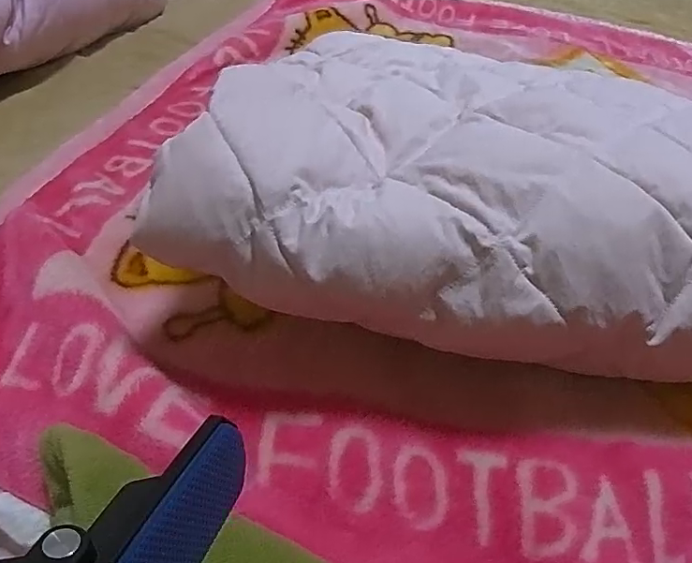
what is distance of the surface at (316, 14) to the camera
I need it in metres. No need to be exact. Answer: approx. 0.68 metres
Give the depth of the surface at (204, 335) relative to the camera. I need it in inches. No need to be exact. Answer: approx. 13 inches
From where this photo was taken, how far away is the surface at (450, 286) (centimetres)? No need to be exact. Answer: approx. 25 centimetres
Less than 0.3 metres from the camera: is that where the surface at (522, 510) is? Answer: yes
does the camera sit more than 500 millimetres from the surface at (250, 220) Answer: no
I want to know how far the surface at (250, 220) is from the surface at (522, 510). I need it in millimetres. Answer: approx. 177 millimetres
